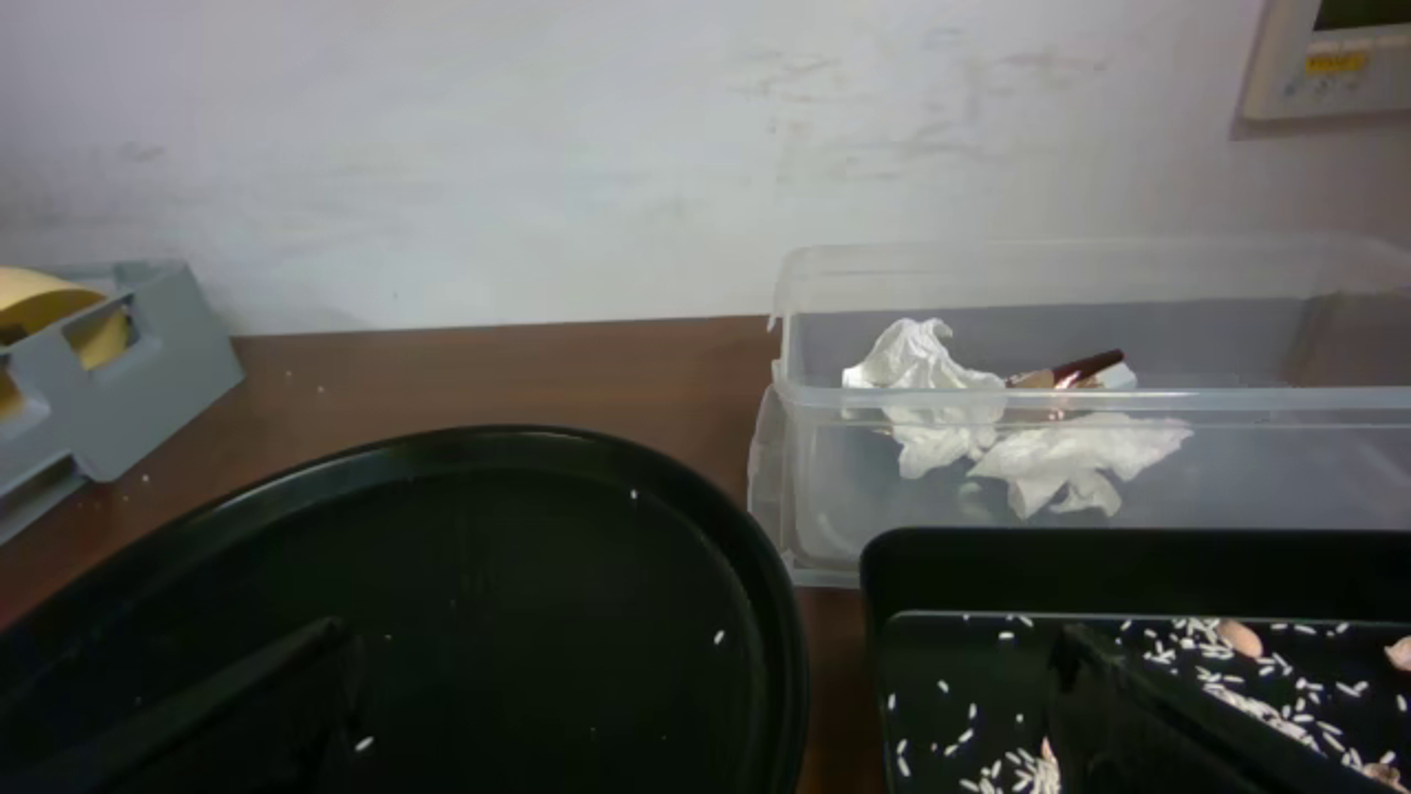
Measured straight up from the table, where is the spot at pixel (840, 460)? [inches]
Its height is 2.9 in.
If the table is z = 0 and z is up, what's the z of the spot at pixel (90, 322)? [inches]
Its height is 3.7 in.
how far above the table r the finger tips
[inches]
The tips are 6.8 in up.
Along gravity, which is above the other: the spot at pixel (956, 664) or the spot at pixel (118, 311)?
It's the spot at pixel (118, 311).
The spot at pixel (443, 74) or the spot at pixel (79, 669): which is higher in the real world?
It's the spot at pixel (443, 74).
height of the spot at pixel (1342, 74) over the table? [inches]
It's 6.5 in up.
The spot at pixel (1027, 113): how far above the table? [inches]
Its height is 6.0 in.
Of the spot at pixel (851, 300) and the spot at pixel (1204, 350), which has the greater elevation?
The spot at pixel (851, 300) is higher.
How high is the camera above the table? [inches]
It's 9.9 in up.
